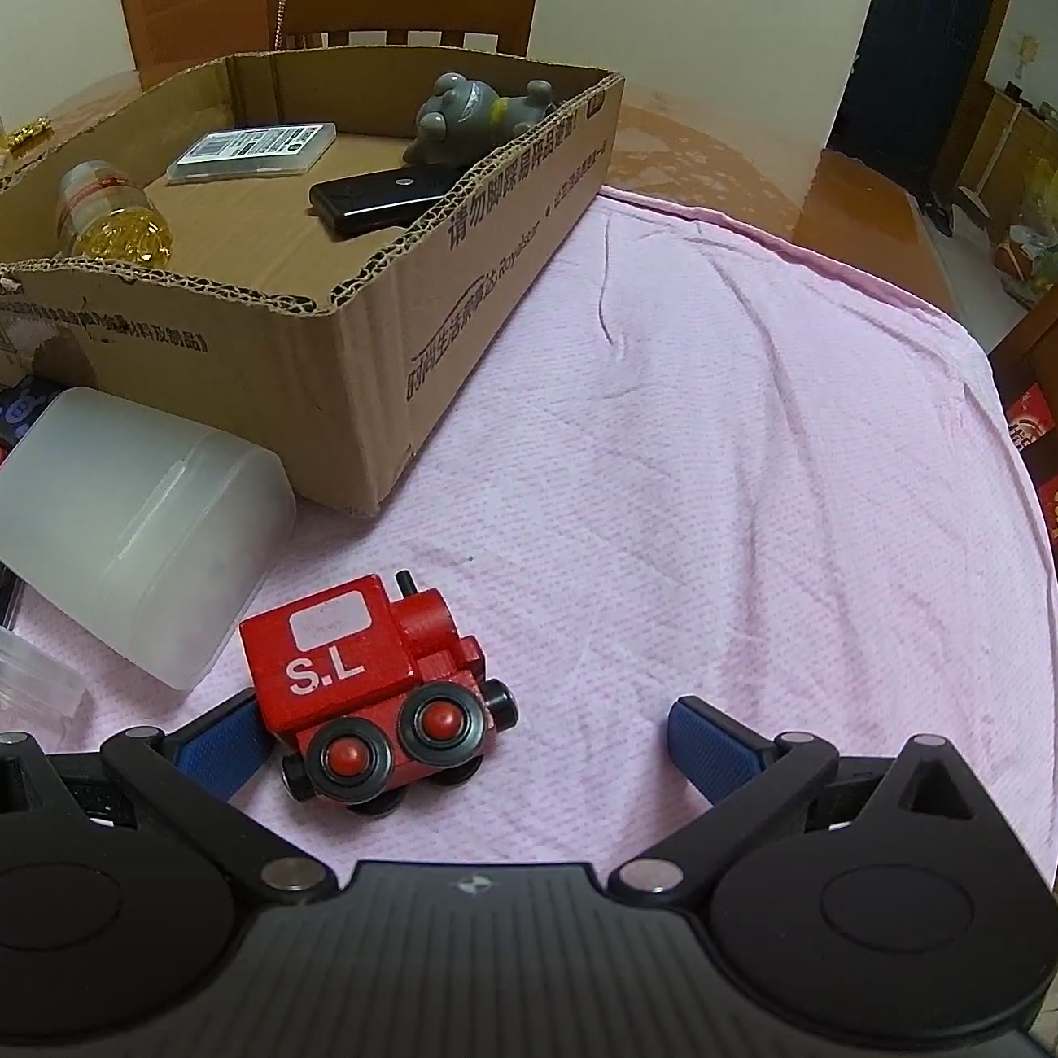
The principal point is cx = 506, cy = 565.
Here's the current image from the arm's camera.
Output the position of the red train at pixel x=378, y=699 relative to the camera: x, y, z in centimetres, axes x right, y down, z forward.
-2.0, 2.9, 12.0

